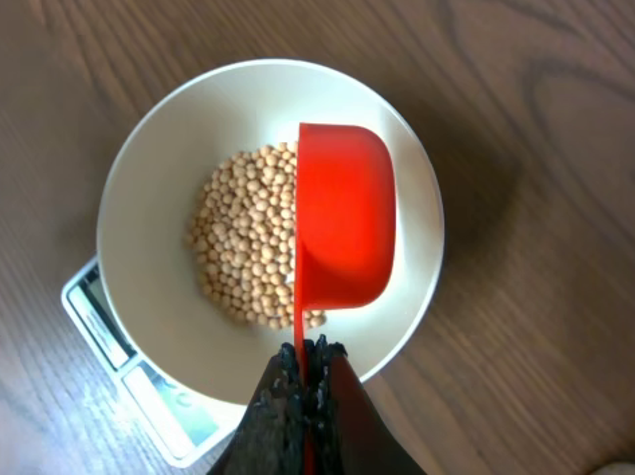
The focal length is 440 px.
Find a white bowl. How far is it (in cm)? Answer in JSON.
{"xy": [238, 110], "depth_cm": 24.4}
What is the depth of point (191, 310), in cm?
25.3
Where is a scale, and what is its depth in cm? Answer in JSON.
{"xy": [189, 420], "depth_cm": 28.4}
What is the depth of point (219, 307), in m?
0.26
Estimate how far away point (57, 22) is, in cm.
35.8
